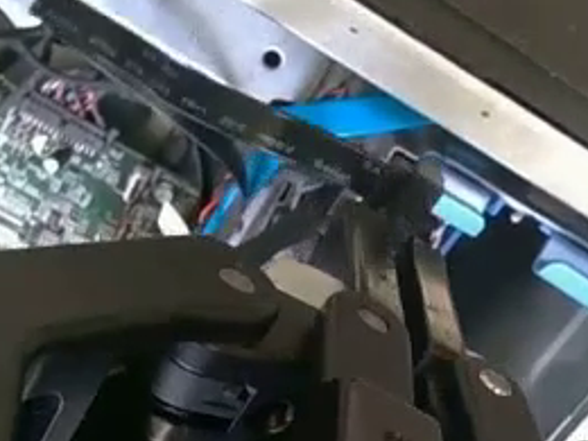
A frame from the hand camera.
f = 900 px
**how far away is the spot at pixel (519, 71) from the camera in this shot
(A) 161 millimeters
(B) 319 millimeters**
A

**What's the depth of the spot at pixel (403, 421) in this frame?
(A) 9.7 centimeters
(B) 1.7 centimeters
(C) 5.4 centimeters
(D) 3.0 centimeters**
A

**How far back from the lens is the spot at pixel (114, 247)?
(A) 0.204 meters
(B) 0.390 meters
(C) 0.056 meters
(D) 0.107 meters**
D

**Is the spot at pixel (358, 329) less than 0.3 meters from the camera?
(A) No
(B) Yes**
B

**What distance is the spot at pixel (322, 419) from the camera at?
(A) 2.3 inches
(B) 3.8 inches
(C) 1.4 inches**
B

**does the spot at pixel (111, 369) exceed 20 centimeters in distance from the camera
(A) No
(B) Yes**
A

